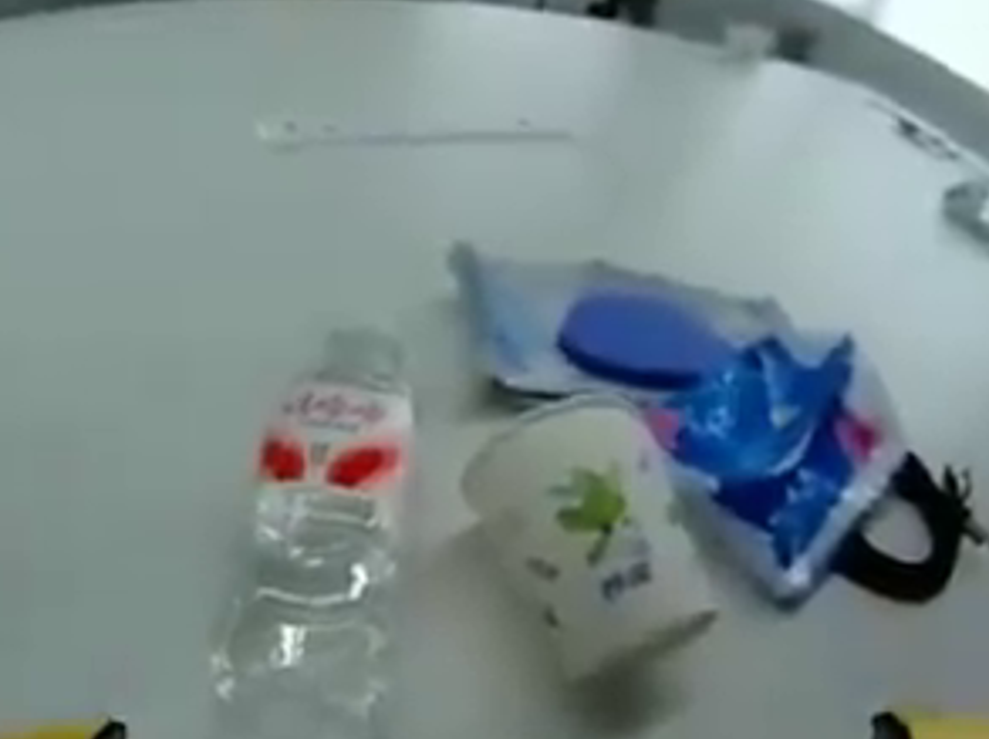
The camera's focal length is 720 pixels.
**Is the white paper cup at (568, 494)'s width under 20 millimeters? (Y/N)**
N

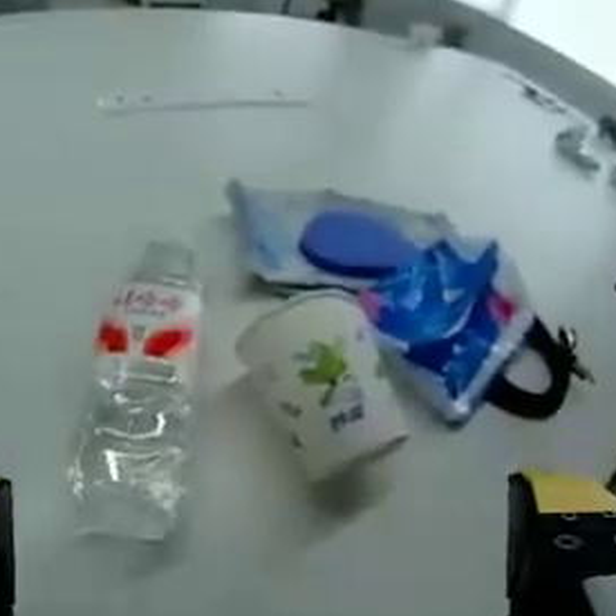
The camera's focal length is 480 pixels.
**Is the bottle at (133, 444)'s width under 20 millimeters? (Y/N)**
N

